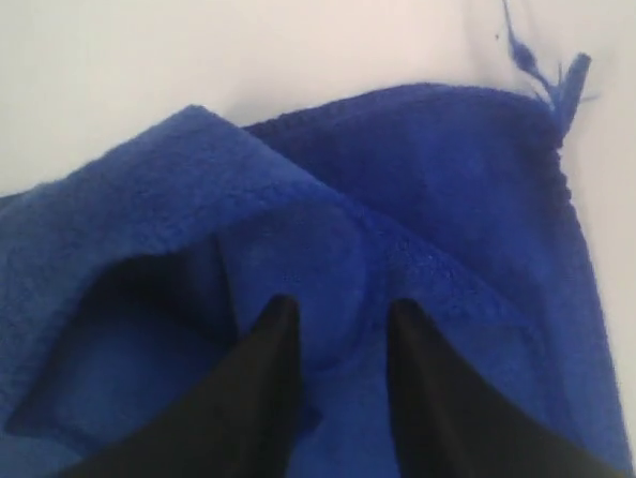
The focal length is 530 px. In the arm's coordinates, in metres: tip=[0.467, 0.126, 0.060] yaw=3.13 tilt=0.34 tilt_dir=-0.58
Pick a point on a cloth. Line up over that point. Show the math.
Cloth: at (424, 193)
Going straight down, the gripper lands at: (371, 288)
Offset right in the image: about 0.013 m
Offset up in the image: about 0.027 m
Image right, in the arm's axes = (cos(yaw), sin(yaw)) = (cos(3.13), sin(3.13)) = (-1.000, 0.012)
Image up, in the arm's axes = (-sin(yaw), cos(yaw)) = (-0.012, -1.000)
Move = offset right * image right + offset up * image up = 0.013 * (-1.000, 0.012) + 0.027 * (-0.012, -1.000) = (-0.013, -0.027) m
Target = tip + move = (0.467, 0.126) + (-0.013, -0.027) = (0.454, 0.099) m
Distance to move = sqrt((-0.013)^2 + (-0.027)^2) = 0.030 m
Lined up before the move (within 0.02 m)? 0.030 >= 0.02, so no
